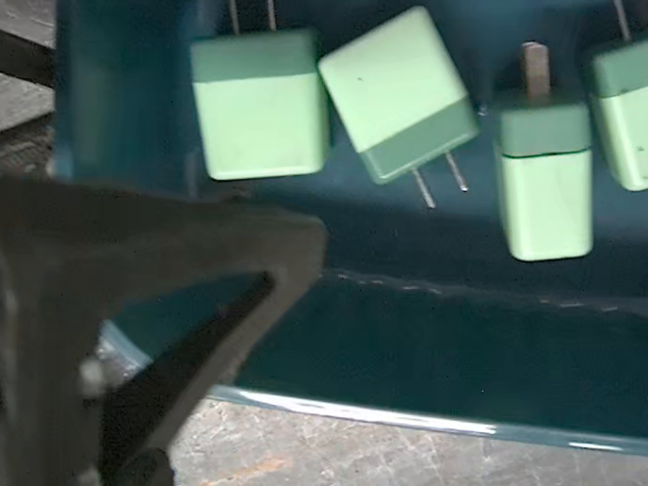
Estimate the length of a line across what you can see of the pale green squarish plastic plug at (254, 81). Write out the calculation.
True size ≈ 3.8 cm
Edge pixels: (193, 88), (316, 74)
Size in the image = √((316 - 193)² + (88 - 74)²) = 124 px
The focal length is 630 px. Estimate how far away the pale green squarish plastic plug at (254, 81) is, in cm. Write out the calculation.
Depth = focal length × true size / size in the image = 630 × 3.8 / 124 = 19.3 cm
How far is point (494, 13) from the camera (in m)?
0.23
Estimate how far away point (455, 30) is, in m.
0.23
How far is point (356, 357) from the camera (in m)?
0.21
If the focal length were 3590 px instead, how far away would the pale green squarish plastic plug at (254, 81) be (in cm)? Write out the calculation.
Depth = focal length × true size / size in the image = 3590 × 3.8 / 124 = 110.0 cm
